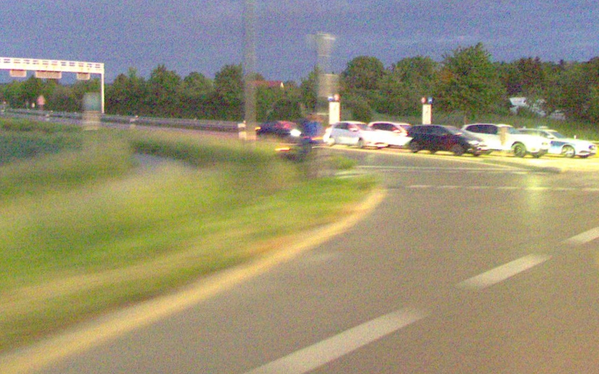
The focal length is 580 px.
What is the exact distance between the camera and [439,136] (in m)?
30.2

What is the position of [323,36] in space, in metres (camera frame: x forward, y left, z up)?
(16.40, -0.68, 4.10)

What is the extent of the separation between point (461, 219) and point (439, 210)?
0.83 meters

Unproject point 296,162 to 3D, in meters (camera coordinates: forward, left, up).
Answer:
(15.46, 0.10, 0.63)

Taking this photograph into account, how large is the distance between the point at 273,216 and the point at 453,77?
59.0m

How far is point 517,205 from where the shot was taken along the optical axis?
1146 cm

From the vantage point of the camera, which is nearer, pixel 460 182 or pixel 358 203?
pixel 358 203

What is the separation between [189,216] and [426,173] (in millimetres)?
10634

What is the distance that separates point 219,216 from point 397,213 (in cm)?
315

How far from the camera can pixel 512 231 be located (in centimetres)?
865

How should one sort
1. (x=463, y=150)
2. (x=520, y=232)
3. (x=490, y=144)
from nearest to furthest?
1. (x=520, y=232)
2. (x=463, y=150)
3. (x=490, y=144)

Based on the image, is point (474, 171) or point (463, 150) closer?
point (474, 171)

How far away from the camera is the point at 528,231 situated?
869cm

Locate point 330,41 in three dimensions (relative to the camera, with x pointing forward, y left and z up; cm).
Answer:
(1655, -86, 398)

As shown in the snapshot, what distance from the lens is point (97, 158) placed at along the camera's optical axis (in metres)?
18.3

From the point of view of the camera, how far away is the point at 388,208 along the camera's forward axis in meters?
10.5

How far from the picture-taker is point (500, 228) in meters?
8.77

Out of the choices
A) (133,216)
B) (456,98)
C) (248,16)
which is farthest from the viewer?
(456,98)

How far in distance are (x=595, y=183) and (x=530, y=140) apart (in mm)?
14937

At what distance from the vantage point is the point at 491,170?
1896 cm

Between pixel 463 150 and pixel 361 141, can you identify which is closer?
pixel 463 150

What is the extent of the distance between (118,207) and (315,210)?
291 centimetres

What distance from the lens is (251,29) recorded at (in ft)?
67.4
